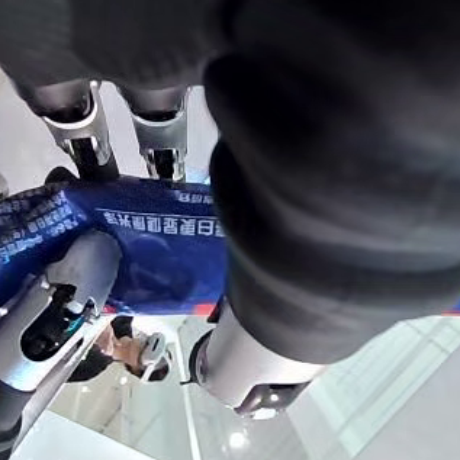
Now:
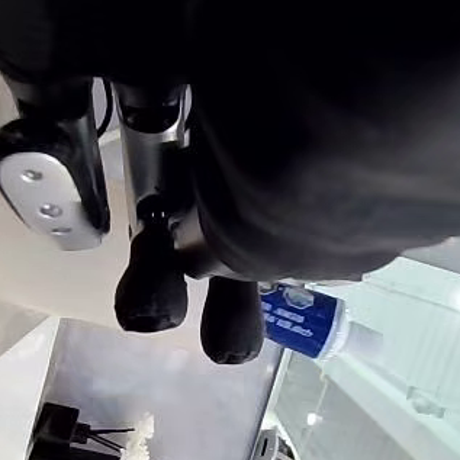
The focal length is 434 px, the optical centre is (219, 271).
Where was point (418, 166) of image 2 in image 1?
on the gripper
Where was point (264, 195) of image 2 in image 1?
on the gripper
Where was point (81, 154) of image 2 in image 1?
on the gripper
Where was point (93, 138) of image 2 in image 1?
on the gripper
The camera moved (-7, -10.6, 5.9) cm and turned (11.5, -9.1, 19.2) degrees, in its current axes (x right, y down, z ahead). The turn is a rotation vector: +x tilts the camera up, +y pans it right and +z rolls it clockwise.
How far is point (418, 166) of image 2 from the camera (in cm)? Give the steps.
Match in image 1: it moves with the camera, so can't triangulate
Estimated depth ≈ 5.7 cm
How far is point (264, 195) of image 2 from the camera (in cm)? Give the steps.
Match in image 1: it moves with the camera, so can't triangulate
Estimated depth ≈ 6.5 cm
